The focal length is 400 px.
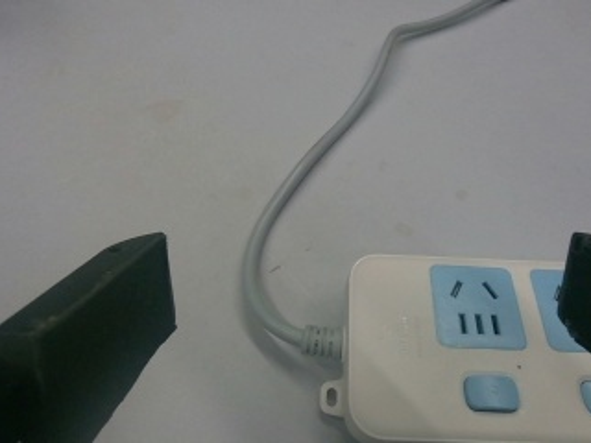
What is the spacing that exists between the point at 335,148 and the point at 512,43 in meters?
0.186

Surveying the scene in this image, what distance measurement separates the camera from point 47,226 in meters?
0.218

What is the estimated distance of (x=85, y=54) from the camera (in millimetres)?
302

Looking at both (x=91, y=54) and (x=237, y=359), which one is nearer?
(x=237, y=359)

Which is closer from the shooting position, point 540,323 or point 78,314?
point 78,314

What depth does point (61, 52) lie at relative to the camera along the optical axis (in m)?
0.304

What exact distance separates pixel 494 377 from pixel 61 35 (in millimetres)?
360

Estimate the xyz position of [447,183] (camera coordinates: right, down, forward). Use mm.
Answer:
(88, -22, 225)

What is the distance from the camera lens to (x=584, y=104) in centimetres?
26.0

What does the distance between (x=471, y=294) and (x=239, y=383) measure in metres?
0.103

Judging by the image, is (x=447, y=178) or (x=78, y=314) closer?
(x=78, y=314)

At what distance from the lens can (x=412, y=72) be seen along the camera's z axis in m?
0.282

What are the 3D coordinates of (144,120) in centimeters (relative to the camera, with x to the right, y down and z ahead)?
(-9.4, -6.3, 26.1)

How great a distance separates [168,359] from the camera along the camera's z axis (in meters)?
0.177

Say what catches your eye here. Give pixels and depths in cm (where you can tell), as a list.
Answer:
- cable (276, 205)
- power strip (438, 360): 14.3 cm

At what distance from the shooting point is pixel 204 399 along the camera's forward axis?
16.7 centimetres

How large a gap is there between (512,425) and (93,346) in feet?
0.435

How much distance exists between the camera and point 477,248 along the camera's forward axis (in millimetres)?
202
